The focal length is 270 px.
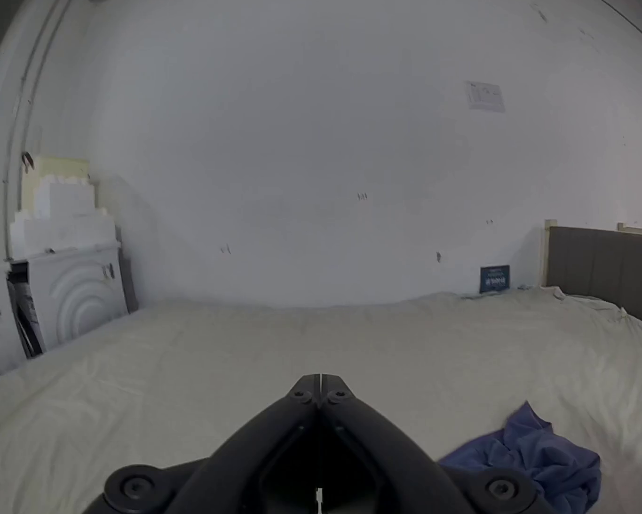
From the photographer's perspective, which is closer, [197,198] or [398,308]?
[398,308]

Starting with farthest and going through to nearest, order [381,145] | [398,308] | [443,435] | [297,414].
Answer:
1. [381,145]
2. [398,308]
3. [443,435]
4. [297,414]

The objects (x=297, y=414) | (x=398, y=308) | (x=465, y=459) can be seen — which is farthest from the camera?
(x=398, y=308)

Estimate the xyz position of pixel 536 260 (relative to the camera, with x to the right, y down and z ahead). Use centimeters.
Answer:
(112.0, 1.1, 109.0)

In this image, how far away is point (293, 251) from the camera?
1.189 meters

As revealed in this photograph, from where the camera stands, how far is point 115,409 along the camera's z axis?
392 mm

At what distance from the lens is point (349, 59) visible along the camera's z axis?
3.444ft

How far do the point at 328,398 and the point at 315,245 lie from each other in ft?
3.595

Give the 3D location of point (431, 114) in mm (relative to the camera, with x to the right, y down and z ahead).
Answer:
(512, -660, 1055)

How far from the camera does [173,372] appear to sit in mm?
572

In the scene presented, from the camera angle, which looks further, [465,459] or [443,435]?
[443,435]

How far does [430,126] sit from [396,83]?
0.260 meters

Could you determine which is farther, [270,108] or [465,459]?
[270,108]

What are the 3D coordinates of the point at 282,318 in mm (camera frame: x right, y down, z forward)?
(-144, 232, 982)

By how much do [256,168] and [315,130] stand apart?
0.319m

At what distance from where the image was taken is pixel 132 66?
1123mm

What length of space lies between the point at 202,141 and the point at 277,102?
0.417 meters

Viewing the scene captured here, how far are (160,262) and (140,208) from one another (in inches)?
12.70

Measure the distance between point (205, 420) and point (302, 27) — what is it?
162.4 centimetres

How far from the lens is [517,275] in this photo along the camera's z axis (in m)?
1.114

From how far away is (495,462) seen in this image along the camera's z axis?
261mm

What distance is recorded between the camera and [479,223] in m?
1.103

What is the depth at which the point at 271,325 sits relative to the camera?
91.0 cm
